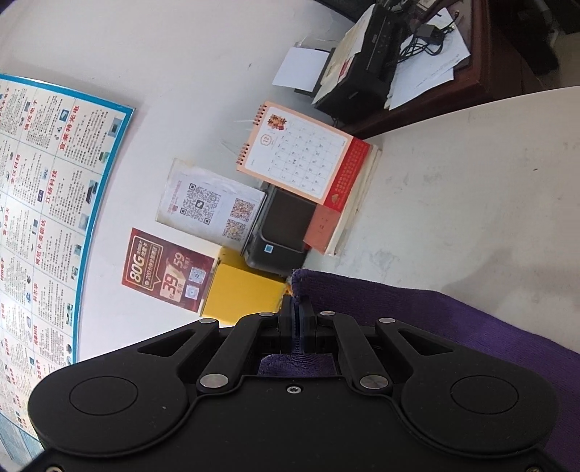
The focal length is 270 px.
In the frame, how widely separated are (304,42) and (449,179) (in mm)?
890

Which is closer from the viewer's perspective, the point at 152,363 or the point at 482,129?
the point at 152,363

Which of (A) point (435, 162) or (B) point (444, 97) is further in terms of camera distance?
(B) point (444, 97)

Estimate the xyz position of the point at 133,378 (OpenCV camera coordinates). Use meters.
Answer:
(-0.040, 0.034, 0.053)

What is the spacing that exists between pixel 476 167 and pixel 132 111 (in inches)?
41.96

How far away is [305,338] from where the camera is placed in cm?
9.4

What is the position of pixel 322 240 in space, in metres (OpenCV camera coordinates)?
(0.065, 0.001, 0.612)

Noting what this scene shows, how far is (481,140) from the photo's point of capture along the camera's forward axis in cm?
28.5

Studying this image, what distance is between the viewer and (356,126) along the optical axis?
786 millimetres

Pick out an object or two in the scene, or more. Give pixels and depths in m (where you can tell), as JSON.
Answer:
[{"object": "yellow box", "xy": [243, 291], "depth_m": 0.791}, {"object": "table", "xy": [471, 182], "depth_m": 0.290}, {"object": "towel", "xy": [453, 320]}]

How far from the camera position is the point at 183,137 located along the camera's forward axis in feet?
2.940

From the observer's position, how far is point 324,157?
54.2 centimetres

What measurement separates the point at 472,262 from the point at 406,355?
26.0 cm

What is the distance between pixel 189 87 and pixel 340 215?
2.576ft

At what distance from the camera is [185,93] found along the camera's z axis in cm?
86.8

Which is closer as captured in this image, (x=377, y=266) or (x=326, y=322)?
(x=326, y=322)

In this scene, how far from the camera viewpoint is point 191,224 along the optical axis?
78.3 centimetres

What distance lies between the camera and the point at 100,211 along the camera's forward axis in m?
0.864
